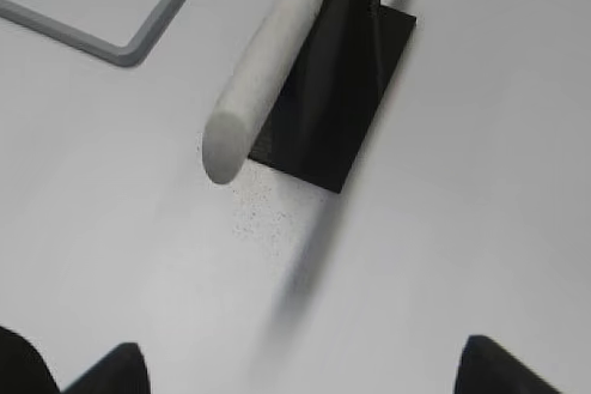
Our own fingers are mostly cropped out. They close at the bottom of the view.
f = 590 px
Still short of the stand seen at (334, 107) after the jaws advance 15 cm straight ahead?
yes

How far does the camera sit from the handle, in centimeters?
23.0

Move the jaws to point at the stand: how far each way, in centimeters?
2.4 right; 0.6 up

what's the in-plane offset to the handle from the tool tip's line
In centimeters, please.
1.7 left; 4.2 up

